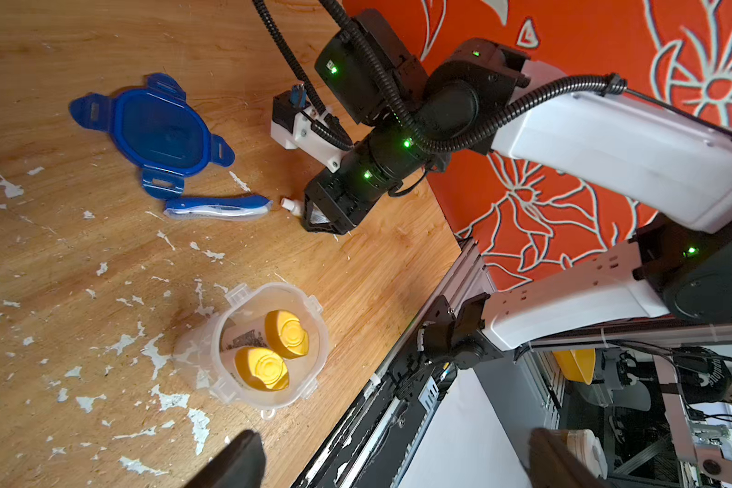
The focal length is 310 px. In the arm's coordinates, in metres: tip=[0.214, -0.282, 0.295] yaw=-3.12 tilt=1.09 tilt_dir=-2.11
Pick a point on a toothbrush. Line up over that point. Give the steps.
Toothbrush: pixel (244, 208)
Spot straight below the gripper: (171, 416)
Offset right in the image ≈ 0.020 m
Offset up in the image ≈ 0.199 m
Image right, in the arm's axes = (cos(yaw), sin(yaw)) = (cos(-3.12), sin(-3.12)) = (-1.000, -0.022)
Image up, in the arm's axes = (-sin(yaw), cos(yaw)) = (0.022, -1.000)
Move = offset right × image right + offset up × image up = 0.020 × (-1.000, -0.022) + 0.199 × (0.022, -1.000) = (-0.016, -0.199) m
Goal = tip + move = (0.214, -0.282) + (-0.016, -0.199) = (0.198, -0.481) m
Distance to move = √((-0.016)² + (-0.199)²) = 0.200 m
Lined up to begin with (within 0.02 m)? 0.200 ≥ 0.02, so no
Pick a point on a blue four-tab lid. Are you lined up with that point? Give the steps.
Blue four-tab lid: pixel (158, 131)
Spot straight below the gripper: (171, 416)
Offset right in the image ≈ -0.070 m
Offset up in the image ≈ 0.246 m
Image right, in the arm's axes = (cos(yaw), sin(yaw)) = (cos(-3.12), sin(-3.12)) = (-1.000, -0.022)
Image up, in the arm's axes = (-sin(yaw), cos(yaw)) = (0.022, -1.000)
Move = offset right × image right + offset up × image up = -0.070 × (-1.000, -0.022) + 0.246 × (0.022, -1.000) = (0.075, -0.244) m
Goal = tip + move = (0.214, -0.282) + (0.075, -0.244) = (0.289, -0.526) m
Distance to move = √(0.075² + (-0.244)²) = 0.255 m
Lined up (within 0.02 m)? 0.255 ≥ 0.02, so no
